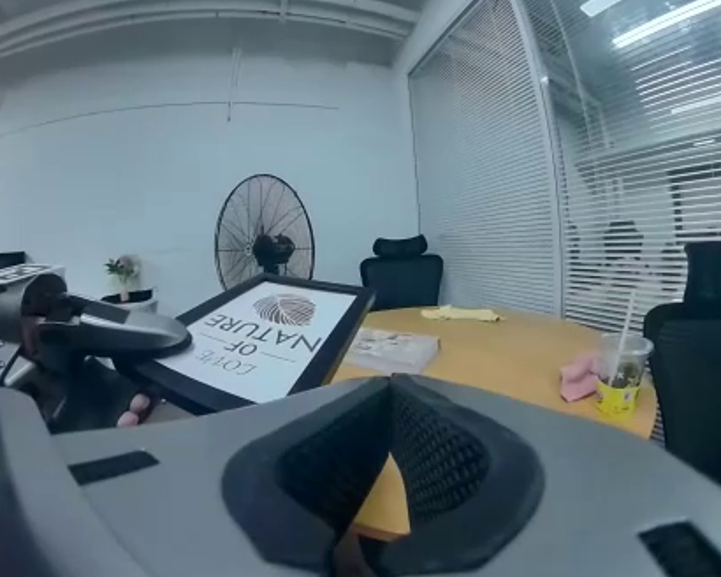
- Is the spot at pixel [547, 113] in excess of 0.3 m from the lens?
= Yes
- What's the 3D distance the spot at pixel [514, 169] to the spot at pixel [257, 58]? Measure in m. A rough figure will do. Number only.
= 2.1
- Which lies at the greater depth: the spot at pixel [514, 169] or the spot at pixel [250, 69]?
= spot at pixel [250, 69]
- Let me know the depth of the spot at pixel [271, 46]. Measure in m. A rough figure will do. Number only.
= 1.6
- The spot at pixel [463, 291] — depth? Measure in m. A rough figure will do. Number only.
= 1.4
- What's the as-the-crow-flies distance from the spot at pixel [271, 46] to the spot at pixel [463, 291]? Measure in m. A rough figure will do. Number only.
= 2.3
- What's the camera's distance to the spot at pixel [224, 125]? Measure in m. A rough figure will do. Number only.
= 1.6
